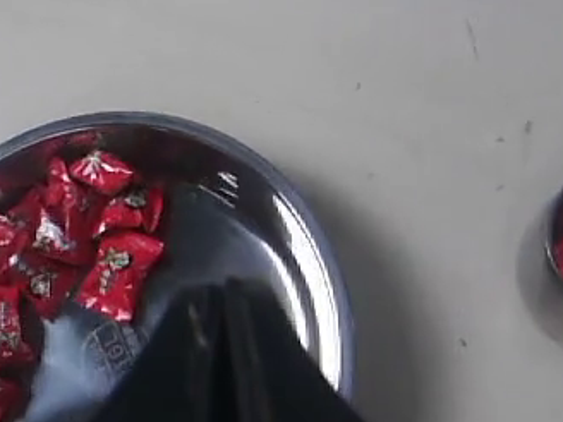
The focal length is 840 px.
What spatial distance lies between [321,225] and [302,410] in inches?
13.87

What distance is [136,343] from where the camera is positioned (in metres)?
0.422

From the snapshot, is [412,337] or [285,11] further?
[285,11]

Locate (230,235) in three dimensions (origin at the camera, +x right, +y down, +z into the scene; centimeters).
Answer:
(-2.6, 1.3, 43.7)

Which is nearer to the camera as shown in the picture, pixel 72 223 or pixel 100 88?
pixel 72 223

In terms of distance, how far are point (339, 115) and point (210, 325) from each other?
36.4 cm

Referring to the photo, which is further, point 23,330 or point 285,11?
point 285,11

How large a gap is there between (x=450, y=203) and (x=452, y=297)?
0.048m

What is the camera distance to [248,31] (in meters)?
0.484

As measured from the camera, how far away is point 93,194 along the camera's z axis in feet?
1.415

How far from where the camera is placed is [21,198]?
1.443 feet

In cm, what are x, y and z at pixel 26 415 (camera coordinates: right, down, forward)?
(-12.3, 9.8, 41.5)

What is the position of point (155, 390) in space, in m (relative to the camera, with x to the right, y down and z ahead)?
(-0.013, 0.018, 0.088)

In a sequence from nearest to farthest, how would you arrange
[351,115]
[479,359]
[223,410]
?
[223,410]
[479,359]
[351,115]

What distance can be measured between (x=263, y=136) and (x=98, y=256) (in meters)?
0.109

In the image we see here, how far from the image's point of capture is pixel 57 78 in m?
0.488

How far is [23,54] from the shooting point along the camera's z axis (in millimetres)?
496

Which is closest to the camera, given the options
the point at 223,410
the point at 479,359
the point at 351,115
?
the point at 223,410

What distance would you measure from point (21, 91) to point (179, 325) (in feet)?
1.375

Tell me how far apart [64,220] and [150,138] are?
0.060 m

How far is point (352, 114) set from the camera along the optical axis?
17.98 inches

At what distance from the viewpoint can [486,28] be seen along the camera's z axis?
46.6 centimetres

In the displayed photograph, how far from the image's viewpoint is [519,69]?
1.492 ft
